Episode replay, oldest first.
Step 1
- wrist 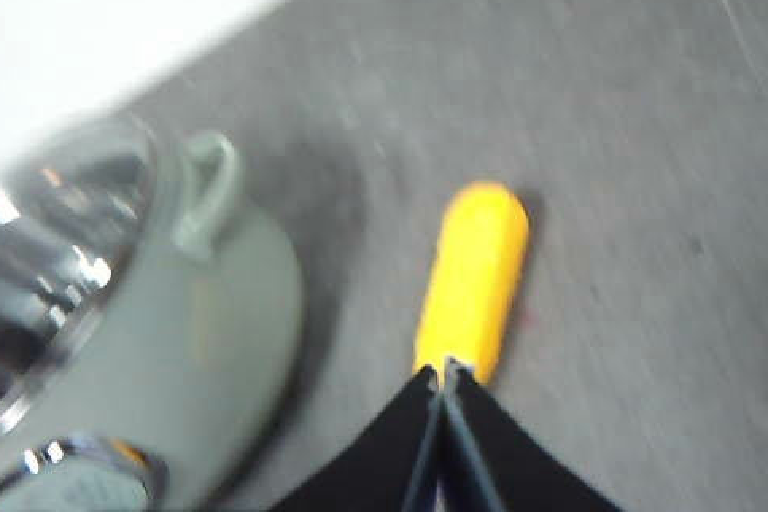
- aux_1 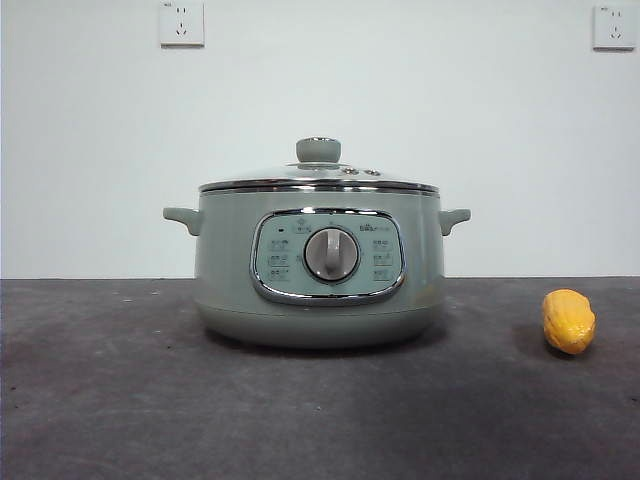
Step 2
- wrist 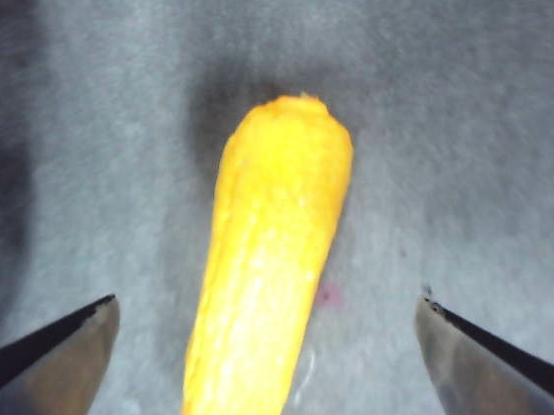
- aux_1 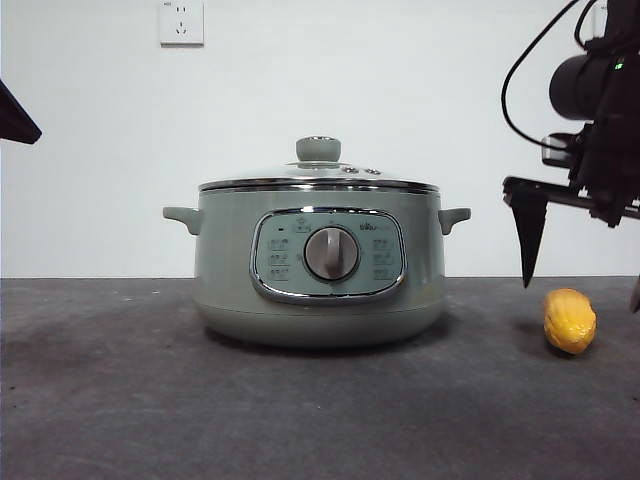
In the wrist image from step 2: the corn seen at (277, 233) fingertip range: 0.028 m.
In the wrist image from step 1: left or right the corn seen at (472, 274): Right.
